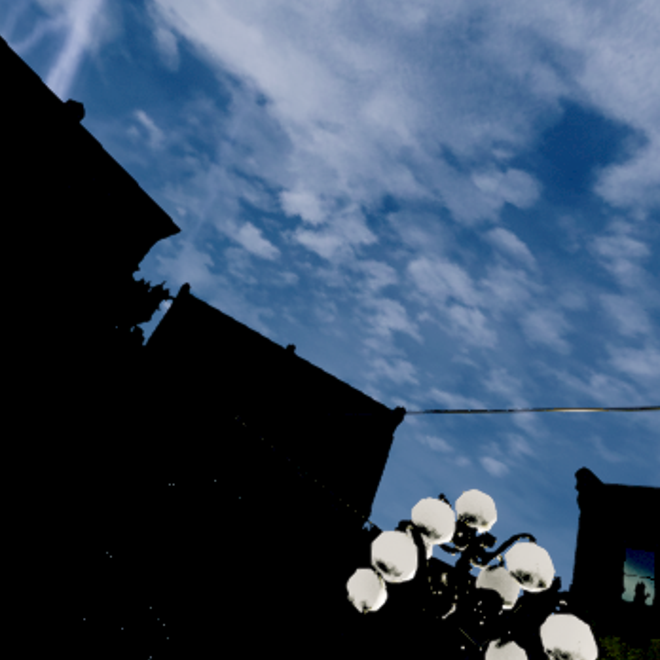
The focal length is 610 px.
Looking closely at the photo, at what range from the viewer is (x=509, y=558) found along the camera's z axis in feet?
12.8

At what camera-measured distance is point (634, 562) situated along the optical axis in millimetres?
24640

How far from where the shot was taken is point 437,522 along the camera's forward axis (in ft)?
12.6

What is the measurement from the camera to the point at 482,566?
13.9 ft

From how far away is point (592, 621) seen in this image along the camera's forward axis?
1880cm

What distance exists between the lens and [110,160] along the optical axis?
806 inches

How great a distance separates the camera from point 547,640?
3530 mm

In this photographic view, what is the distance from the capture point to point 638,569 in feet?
80.1
